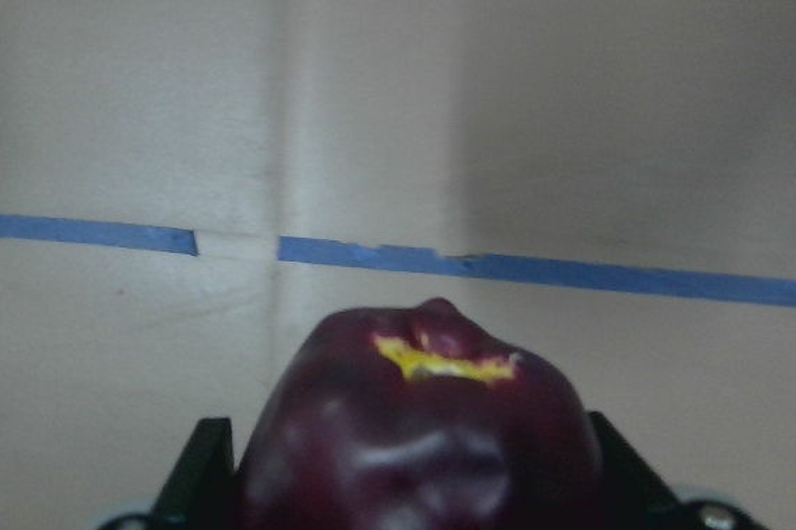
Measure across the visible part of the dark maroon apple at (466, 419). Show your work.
True span ~ 7.4 cm
Edges: (259, 419), (587, 419)
Span in the image = 587 - 259 = 328 px
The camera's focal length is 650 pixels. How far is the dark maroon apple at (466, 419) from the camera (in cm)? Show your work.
Depth = focal length * true span / span in the image = 650 * 7.4 / 328 = 14.7 cm
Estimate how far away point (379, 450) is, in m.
0.135
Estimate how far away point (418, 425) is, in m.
0.137
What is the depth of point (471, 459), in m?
0.134
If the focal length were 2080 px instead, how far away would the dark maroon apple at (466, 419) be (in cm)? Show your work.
Depth = focal length * true span / span in the image = 2080 * 7.4 / 328 = 46.9 cm
